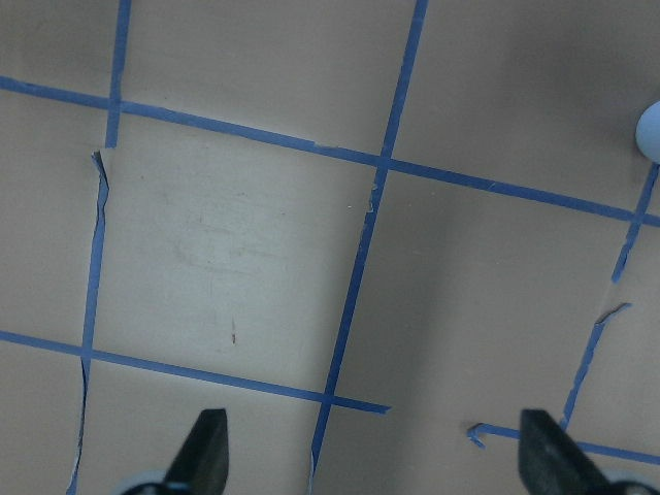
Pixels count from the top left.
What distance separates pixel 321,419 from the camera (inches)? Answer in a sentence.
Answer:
From the lens, pixel 321,419 is about 19.1 inches away.
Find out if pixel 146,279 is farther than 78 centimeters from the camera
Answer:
No.
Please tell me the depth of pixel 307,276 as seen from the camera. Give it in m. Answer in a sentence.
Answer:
Relative to the camera, pixel 307,276 sits at a depth of 0.451 meters.
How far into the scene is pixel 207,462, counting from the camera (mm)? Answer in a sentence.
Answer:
Relative to the camera, pixel 207,462 sits at a depth of 123 millimeters.
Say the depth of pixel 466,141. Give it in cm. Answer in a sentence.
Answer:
Pixel 466,141 sits 42.4 centimeters from the camera.
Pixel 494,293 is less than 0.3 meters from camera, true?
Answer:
No.
